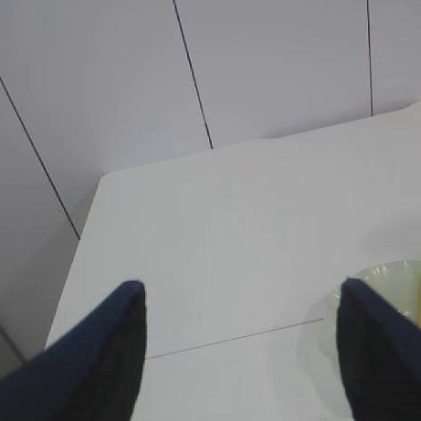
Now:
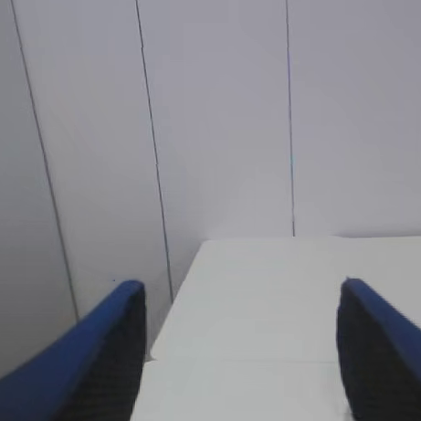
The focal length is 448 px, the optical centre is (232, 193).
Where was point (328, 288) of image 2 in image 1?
[261, 214]
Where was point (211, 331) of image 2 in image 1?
hidden
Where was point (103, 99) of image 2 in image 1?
out of view
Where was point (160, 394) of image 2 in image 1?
out of view
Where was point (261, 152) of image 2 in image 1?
[146, 48]
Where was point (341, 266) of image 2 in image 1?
[272, 179]
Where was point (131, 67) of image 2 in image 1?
out of view
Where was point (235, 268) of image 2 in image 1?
[143, 208]
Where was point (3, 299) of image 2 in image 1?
out of view
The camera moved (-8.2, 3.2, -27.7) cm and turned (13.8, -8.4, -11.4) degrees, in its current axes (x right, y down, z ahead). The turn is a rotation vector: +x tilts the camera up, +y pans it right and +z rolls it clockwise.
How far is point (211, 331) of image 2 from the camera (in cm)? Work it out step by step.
Same point in image 1: hidden, so can't triangulate
Depth by eye ≈ 91.8 cm
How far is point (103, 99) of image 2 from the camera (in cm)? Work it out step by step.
Same point in image 1: out of view, so can't triangulate
Depth by eye ≈ 129.8 cm
